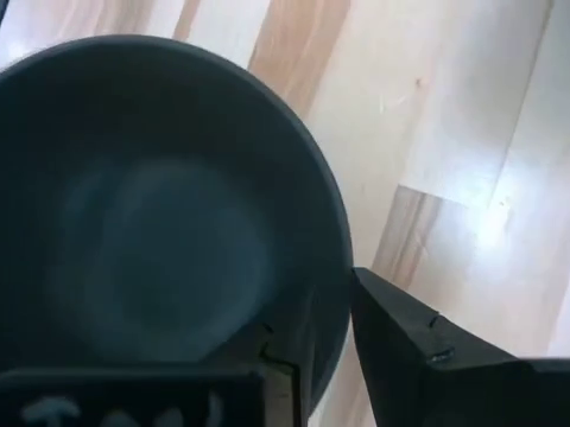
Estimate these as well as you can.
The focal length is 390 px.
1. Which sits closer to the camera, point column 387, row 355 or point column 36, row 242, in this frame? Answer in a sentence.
That would be point column 387, row 355.
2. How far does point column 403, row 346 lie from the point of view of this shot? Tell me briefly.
Looks like 0.068 meters.
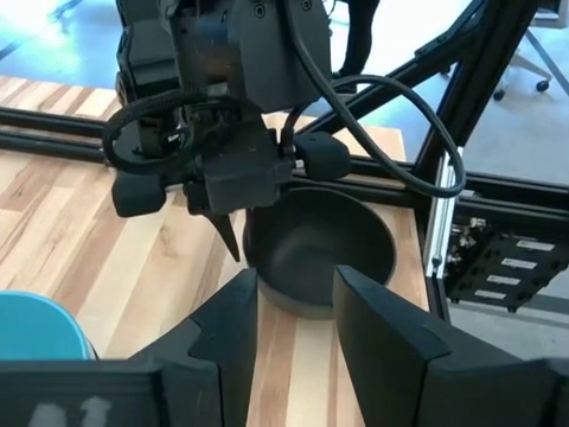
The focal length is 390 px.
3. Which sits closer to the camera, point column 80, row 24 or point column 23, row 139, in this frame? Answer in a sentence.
That would be point column 23, row 139.
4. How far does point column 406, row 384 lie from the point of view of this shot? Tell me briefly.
Looks like 0.066 meters.
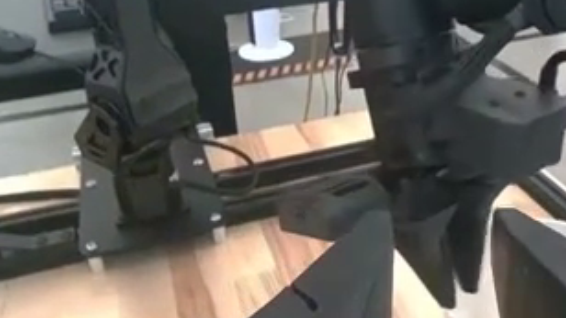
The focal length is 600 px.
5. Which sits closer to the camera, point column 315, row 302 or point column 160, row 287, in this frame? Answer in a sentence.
That would be point column 315, row 302.
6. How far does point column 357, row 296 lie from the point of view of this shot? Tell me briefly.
Looks like 0.071 meters.
